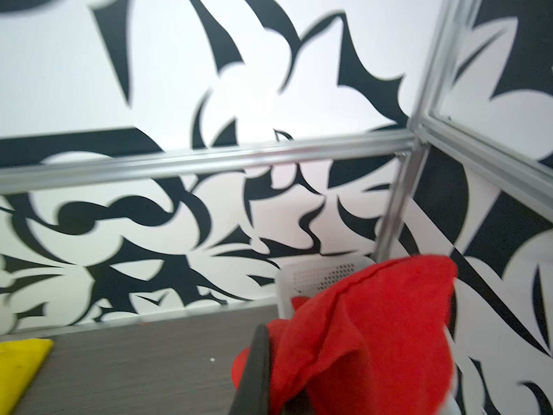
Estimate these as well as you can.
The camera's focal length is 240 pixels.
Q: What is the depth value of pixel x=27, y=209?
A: around 45.0 centimetres
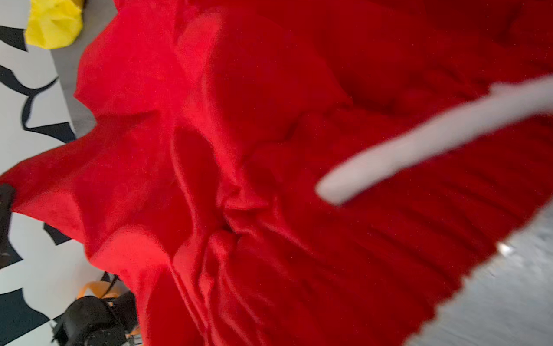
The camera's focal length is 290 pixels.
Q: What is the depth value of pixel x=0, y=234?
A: around 33.6 centimetres
